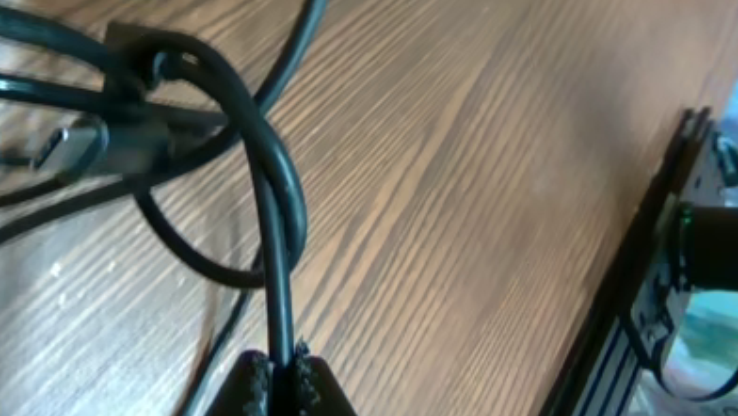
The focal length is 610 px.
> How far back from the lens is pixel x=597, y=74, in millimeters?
477
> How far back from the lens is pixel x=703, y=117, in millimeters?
584
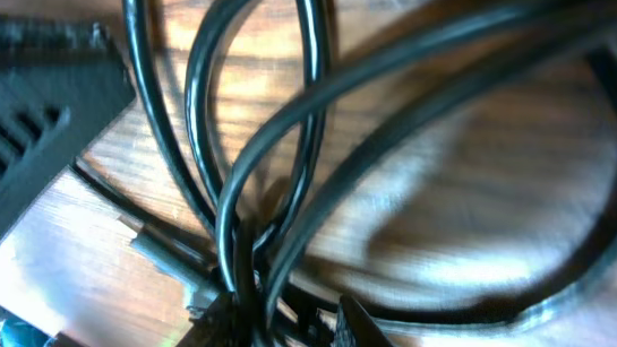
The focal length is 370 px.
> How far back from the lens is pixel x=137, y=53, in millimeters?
85
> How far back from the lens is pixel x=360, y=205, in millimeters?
90
